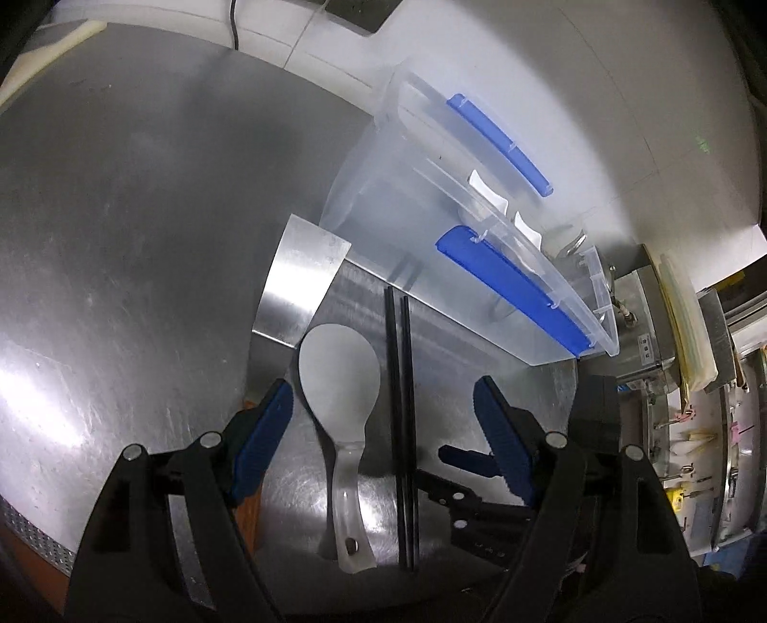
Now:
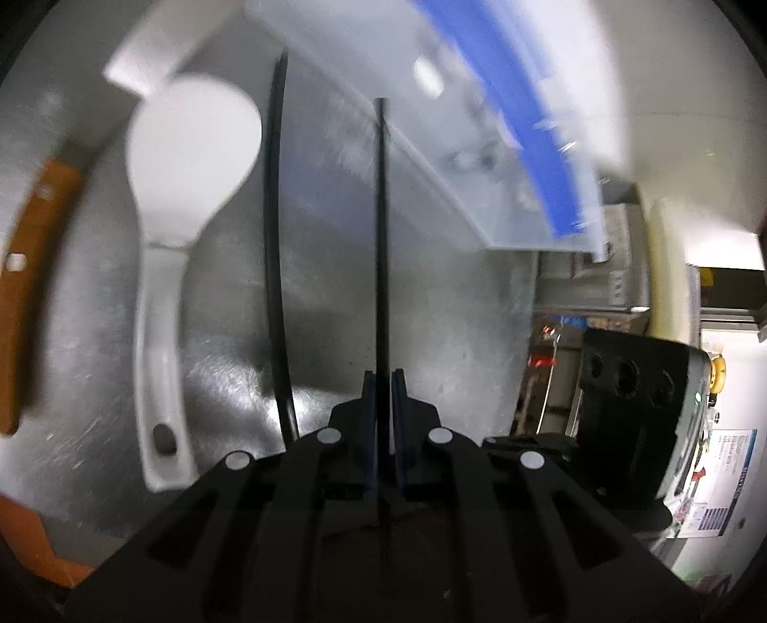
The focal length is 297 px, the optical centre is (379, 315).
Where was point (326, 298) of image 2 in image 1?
[434, 450]
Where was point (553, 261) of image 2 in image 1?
hidden
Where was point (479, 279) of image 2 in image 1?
[528, 395]
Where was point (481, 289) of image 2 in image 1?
[530, 401]
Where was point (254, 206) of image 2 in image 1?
[387, 410]
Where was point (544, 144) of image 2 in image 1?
[553, 316]
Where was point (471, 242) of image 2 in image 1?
[518, 370]
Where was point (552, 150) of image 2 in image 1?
[559, 316]
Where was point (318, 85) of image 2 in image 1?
[397, 303]
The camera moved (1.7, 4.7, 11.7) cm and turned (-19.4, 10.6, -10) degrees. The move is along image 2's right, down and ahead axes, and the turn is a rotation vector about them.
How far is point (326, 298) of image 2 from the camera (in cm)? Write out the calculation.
Same point in image 1: (434, 450)
Lens distortion: too large to triangulate
Estimated depth ≈ 16.9 cm
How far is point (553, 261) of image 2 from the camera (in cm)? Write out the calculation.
Same point in image 1: hidden, so can't triangulate
Estimated depth ≈ 54.9 cm
